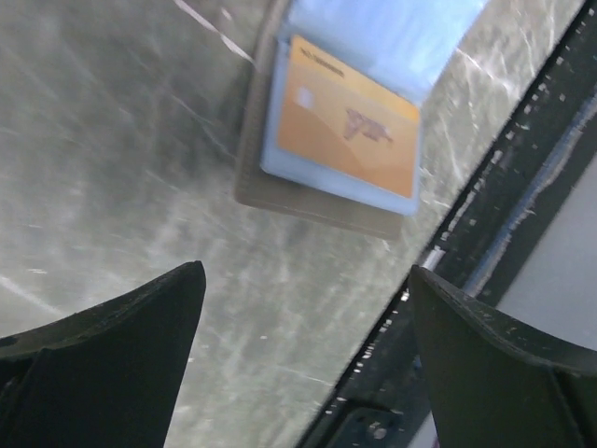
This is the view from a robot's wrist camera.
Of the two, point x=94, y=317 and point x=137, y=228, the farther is point x=137, y=228.
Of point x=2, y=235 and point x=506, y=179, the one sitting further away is point x=506, y=179.
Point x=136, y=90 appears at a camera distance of 16.6 cm.
